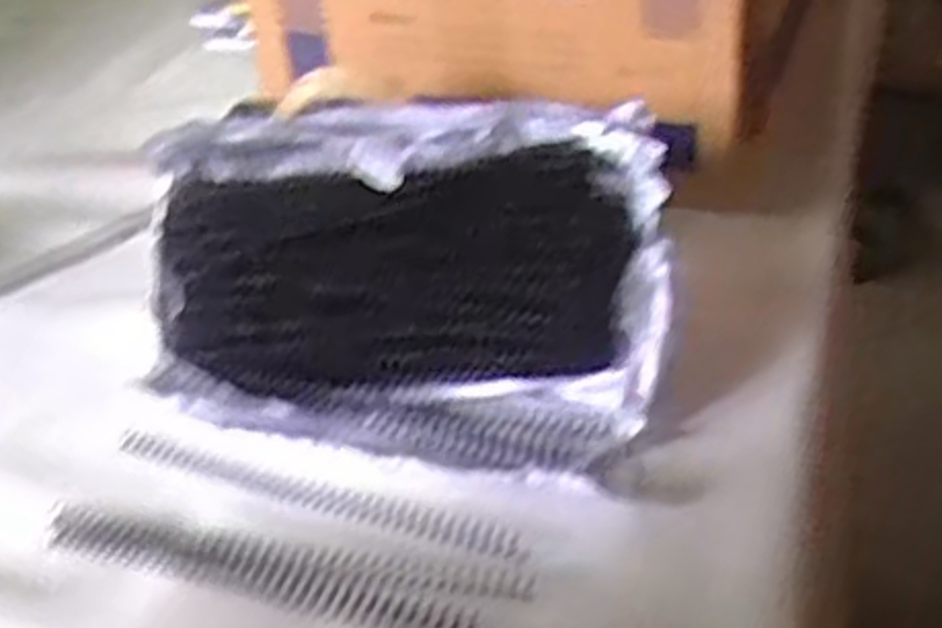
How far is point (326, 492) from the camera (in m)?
0.58
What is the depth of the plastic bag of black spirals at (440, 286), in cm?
63.6
